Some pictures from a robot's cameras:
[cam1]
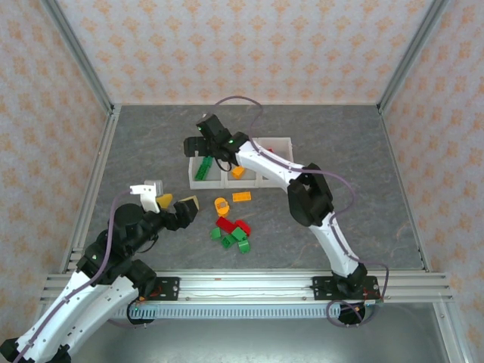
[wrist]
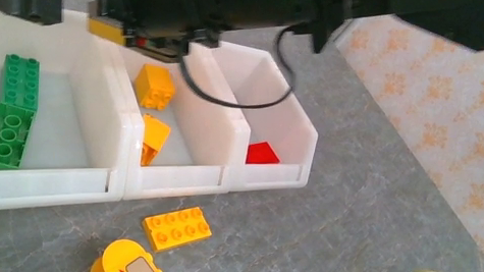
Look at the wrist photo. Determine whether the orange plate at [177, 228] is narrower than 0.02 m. no
